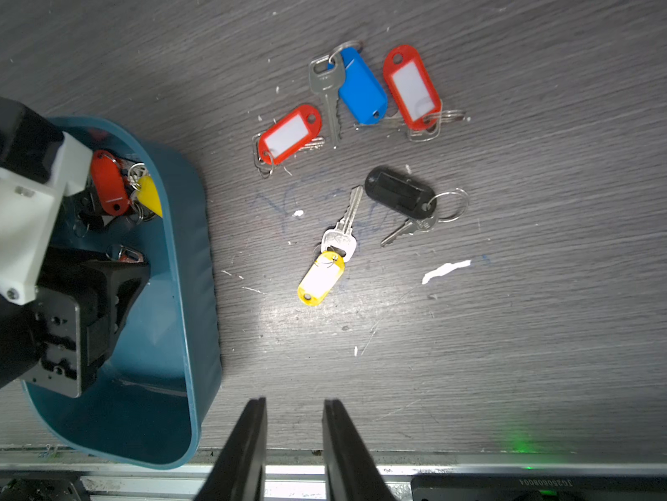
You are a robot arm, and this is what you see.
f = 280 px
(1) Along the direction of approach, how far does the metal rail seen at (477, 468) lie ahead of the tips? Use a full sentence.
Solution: The gripper's remaining advance to be level with the metal rail seen at (477, 468) is 7.1 cm.
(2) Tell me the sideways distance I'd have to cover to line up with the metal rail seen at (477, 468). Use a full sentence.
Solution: The arm's lateral step to align the jaws with the metal rail seen at (477, 468) is 14.4 cm to the right.
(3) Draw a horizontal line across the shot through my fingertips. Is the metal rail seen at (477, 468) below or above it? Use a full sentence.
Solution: In the shot, the metal rail seen at (477, 468) is below the fingertips.
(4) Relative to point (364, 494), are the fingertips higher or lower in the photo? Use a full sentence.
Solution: The fingertips are higher in the photo.
